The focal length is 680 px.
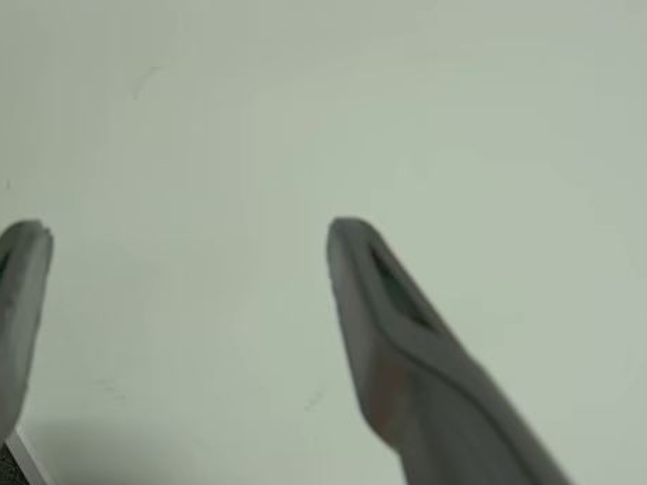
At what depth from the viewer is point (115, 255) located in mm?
698

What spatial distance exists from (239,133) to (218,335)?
0.247m

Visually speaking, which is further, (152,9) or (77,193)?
(77,193)

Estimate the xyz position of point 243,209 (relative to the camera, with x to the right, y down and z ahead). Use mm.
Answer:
(-80, -33, 683)

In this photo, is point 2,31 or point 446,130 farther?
point 446,130

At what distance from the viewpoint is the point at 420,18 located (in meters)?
0.600

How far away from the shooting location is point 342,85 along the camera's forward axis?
0.624 meters

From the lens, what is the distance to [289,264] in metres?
0.722

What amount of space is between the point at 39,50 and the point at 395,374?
58.3 cm

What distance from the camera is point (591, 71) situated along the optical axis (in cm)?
64.4

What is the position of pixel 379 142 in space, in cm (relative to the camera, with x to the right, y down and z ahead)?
(5.1, -9.4, 65.9)

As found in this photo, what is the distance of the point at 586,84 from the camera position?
25.58 inches

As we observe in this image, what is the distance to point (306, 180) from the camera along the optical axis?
67.2cm

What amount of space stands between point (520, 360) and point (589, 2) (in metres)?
0.389

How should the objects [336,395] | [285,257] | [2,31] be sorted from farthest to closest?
[336,395]
[285,257]
[2,31]

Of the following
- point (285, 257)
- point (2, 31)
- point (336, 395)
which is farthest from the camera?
point (336, 395)

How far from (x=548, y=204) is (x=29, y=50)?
0.513 metres

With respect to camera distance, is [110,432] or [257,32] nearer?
[257,32]

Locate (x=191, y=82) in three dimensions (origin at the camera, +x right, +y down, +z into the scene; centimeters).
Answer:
(-11.8, -14.6, 60.5)

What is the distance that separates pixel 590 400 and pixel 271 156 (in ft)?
1.555

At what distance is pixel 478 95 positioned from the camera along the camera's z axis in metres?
0.644

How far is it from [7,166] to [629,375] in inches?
27.79

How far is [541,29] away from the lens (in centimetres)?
61.8
